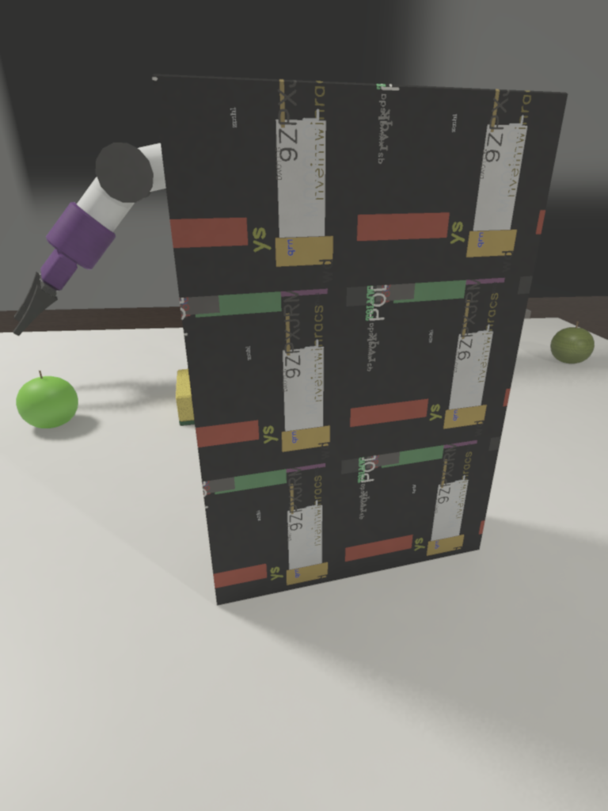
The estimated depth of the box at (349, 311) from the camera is 25.8cm.
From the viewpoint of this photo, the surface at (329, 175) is 22.6cm away.
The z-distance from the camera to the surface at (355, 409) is 28.5cm.
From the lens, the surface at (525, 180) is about 25.3cm away.
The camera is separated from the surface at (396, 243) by 24.9cm.
